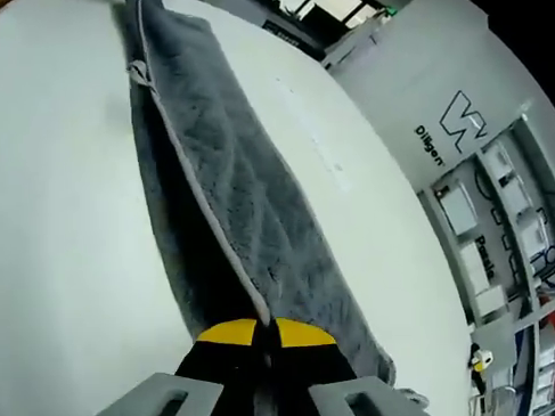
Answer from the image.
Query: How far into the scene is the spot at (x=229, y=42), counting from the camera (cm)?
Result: 42.3 cm
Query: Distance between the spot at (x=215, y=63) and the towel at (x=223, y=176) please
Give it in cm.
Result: 22.9 cm
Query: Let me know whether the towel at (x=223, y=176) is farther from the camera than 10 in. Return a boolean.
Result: false
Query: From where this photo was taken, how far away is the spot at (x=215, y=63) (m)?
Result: 0.310 m
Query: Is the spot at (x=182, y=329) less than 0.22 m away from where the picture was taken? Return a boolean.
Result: true
